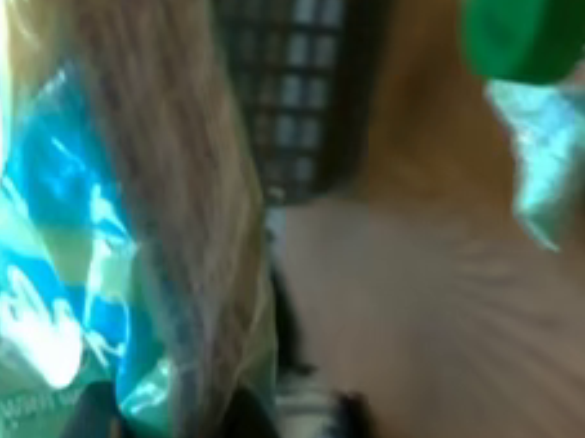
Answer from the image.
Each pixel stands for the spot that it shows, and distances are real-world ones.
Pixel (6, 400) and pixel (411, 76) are 51 centimeters apart.
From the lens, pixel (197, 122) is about 8 centimeters away.
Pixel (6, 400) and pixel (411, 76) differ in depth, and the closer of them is pixel (6, 400).
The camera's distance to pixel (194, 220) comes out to 8 centimeters.
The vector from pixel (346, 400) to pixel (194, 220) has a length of 58 centimeters.
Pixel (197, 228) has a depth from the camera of 8 centimeters.
